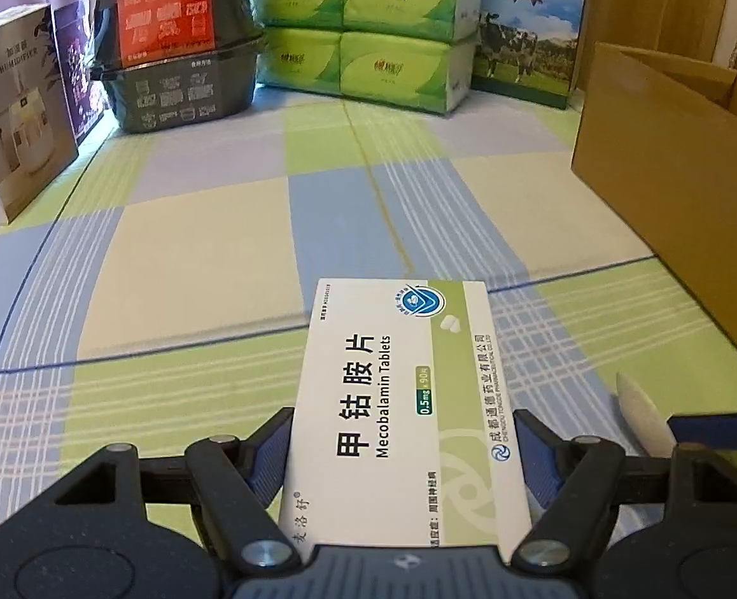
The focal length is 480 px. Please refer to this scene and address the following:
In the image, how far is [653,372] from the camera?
236 millimetres

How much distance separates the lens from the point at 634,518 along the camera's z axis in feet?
0.551

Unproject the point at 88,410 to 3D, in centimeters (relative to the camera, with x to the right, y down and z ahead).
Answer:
(-15.2, 5.9, 21.9)

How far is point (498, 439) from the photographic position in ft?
0.440

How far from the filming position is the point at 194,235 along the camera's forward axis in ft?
1.084

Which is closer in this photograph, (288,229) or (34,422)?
(34,422)

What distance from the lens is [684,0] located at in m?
0.614

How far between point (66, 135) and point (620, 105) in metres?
0.530

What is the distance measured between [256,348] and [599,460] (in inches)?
7.91

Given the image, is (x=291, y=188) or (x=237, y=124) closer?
(x=291, y=188)

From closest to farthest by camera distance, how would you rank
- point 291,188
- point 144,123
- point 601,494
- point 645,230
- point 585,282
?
point 601,494
point 585,282
point 645,230
point 291,188
point 144,123

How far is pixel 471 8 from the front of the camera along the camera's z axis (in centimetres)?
44.0

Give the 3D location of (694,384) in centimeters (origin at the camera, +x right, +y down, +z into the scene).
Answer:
(18.8, 5.0, 22.6)

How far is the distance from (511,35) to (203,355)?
0.501 m

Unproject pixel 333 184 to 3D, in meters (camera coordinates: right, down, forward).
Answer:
(-0.029, -0.094, 0.379)

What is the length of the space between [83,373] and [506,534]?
239mm

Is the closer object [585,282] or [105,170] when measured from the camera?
[585,282]

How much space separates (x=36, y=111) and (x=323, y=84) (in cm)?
32.9

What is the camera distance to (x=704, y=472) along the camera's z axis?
0.238 ft

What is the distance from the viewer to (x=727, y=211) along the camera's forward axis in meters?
0.233

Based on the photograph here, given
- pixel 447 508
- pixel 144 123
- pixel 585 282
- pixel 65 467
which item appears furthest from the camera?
pixel 144 123

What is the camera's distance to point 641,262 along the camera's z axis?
0.310 meters

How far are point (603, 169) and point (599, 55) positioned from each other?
0.326ft
